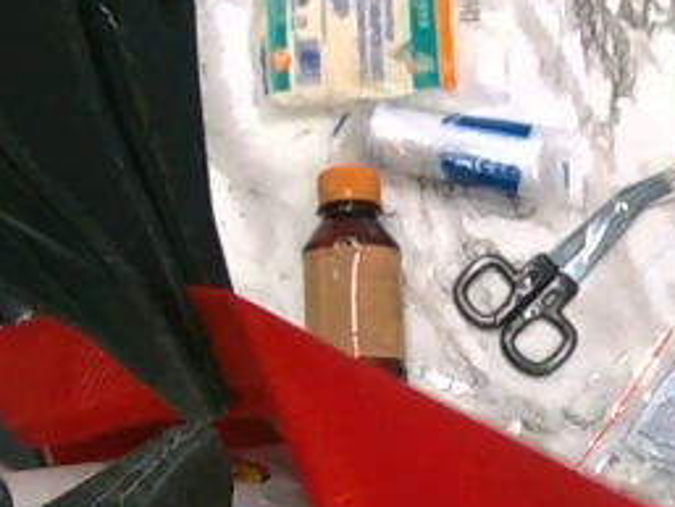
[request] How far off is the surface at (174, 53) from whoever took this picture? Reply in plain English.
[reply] 174 millimeters.
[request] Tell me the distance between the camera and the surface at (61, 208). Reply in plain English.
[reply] Close to 173 millimeters.
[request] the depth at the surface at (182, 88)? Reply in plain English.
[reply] About 178 millimeters.
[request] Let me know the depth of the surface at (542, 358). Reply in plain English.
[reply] Its depth is about 467 millimeters.
